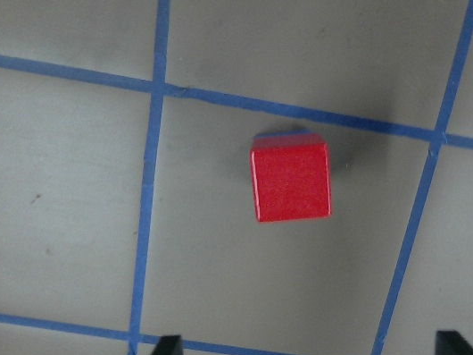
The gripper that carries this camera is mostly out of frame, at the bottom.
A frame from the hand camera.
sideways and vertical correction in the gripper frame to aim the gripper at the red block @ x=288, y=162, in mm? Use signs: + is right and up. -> -4, 65
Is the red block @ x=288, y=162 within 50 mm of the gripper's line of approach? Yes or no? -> No
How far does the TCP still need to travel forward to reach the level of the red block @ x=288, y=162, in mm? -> 116
